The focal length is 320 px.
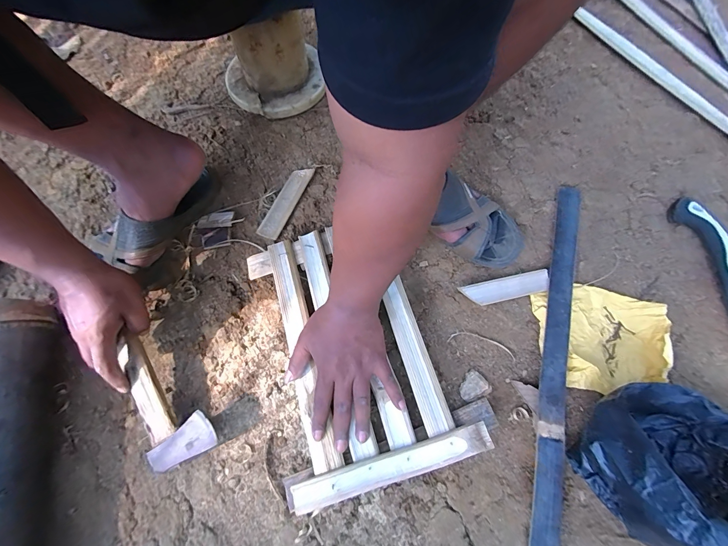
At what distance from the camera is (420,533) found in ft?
1.214

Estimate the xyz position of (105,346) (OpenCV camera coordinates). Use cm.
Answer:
(-30.6, 8.7, 37.7)

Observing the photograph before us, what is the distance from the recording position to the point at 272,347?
462mm

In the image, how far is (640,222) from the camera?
0.509m

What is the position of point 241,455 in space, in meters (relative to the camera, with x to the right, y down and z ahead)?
(-0.158, 0.235, 0.410)

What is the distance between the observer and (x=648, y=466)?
0.305 meters

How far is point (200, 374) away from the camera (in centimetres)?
44.8

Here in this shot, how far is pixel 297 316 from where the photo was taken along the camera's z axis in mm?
453

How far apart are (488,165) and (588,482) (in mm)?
484

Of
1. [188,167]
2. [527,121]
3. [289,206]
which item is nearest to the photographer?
[188,167]

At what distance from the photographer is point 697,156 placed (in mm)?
556

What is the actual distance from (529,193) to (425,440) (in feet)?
1.388

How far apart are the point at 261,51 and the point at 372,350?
505 mm

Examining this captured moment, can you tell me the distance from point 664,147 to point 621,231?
204 mm

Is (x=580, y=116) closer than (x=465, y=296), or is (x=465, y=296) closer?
(x=465, y=296)

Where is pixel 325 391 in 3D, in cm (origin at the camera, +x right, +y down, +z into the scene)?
(-4.7, 14.4, 38.7)

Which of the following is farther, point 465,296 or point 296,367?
point 465,296

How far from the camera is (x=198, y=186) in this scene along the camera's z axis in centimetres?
52.2

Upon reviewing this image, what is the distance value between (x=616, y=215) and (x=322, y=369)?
20.43 inches

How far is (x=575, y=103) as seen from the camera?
0.614 meters

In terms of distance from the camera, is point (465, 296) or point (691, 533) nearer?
point (691, 533)

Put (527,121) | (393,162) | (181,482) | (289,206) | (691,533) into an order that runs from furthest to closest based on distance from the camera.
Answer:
1. (527,121)
2. (289,206)
3. (181,482)
4. (691,533)
5. (393,162)

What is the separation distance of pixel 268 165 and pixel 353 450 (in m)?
0.484
